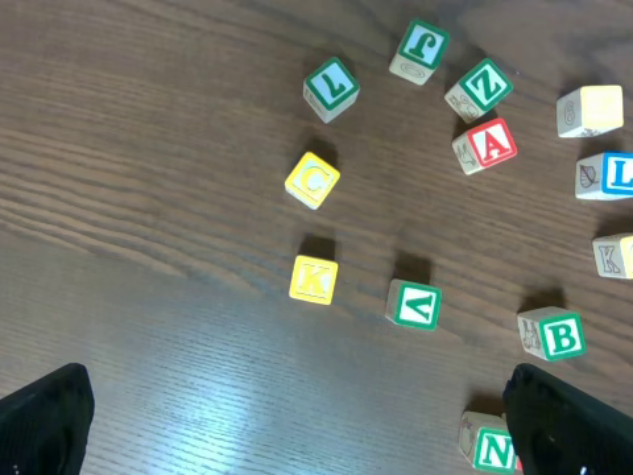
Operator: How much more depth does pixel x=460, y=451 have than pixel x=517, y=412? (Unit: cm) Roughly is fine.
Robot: ~25 cm
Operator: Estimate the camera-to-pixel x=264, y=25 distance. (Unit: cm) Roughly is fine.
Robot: ~34 cm
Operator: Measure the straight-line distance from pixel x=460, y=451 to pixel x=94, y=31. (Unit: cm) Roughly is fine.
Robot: ~44 cm
